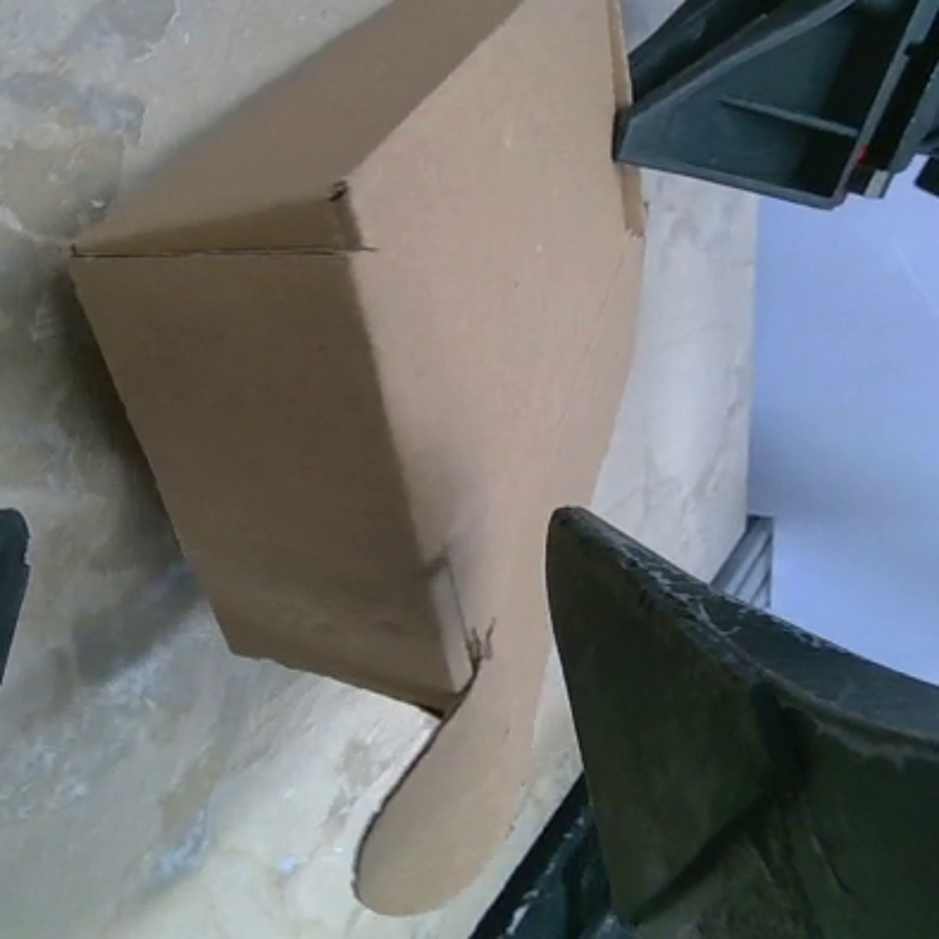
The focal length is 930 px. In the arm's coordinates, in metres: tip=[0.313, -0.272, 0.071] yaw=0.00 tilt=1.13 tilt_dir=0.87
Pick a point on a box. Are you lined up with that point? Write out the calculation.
Box: pixel (349, 368)
Where the gripper would land if lowered vertically: (57, 490)
Error right in the picture ≈ -0.003 m
Error up in the picture ≈ 0.026 m
Picture right, in the arm's axes = (cos(yaw), sin(yaw)) = (cos(0.00), sin(0.00)) = (1.000, 0.000)
Picture up, in the arm's axes = (-sin(yaw), cos(yaw)) = (0.000, 1.000)
Move = error right × picture right + error up × picture up = -0.003 × (1.000, 0.000) + 0.026 × (0.000, 1.000) = (-0.003, 0.026) m
Goal = tip + move = (0.313, -0.272) + (-0.003, 0.026) = (0.310, -0.246) m
Length of the move = √((-0.003)² + 0.026²) = 0.026 m
Lined up (within 0.02 m)? 0.026 ≥ 0.02, so no
